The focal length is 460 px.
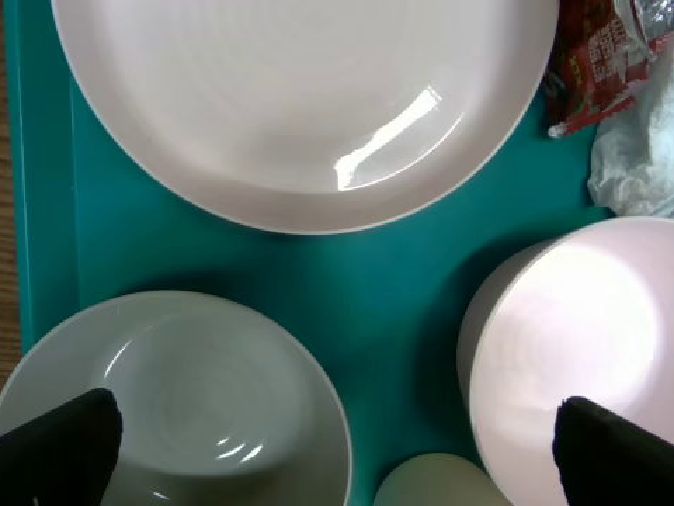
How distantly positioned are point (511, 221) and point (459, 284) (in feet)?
0.117

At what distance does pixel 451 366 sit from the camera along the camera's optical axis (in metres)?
0.202

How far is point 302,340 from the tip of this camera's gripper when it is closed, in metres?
0.103

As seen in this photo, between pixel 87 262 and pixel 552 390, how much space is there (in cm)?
21.0

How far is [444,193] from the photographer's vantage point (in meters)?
0.174

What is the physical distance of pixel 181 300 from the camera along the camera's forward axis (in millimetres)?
149

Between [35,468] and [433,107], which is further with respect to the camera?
[433,107]

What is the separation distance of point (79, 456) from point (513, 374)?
0.176 metres

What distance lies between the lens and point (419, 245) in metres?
0.197

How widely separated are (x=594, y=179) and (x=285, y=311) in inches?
5.69

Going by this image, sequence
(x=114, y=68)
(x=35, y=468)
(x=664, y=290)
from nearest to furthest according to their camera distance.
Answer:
1. (x=35, y=468)
2. (x=114, y=68)
3. (x=664, y=290)

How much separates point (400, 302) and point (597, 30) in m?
0.125

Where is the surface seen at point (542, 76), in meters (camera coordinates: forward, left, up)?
(0.189, -0.086, 0.074)

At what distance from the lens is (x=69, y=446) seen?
0.256 ft

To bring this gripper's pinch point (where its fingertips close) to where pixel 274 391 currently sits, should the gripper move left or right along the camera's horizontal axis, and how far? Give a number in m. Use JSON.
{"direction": "left", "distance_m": 0.026}

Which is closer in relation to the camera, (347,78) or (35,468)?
(35,468)

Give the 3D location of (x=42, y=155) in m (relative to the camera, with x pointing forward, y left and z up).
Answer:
(0.174, 0.113, 0.037)

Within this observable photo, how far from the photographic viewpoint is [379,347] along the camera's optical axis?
199 mm

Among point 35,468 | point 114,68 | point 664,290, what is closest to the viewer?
point 35,468

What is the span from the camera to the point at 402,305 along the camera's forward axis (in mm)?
198

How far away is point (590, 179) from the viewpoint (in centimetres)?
19.7

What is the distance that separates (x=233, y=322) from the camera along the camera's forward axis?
0.615ft

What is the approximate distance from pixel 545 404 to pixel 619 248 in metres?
0.077

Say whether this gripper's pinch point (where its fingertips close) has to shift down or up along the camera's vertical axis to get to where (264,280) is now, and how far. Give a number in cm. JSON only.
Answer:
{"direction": "up", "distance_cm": 2.2}

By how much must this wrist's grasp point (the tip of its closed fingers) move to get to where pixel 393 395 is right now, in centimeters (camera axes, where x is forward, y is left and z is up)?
(10.6, -2.6, -2.9)

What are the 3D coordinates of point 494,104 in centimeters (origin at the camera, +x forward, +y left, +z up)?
(18.2, -6.3, 5.9)
